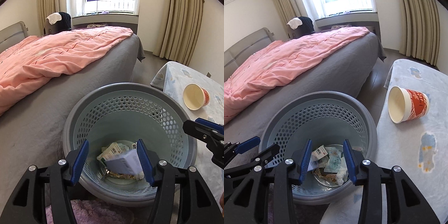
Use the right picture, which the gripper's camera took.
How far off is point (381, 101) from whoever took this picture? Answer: Close to 0.892m.
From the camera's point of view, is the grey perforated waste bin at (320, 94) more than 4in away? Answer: Yep
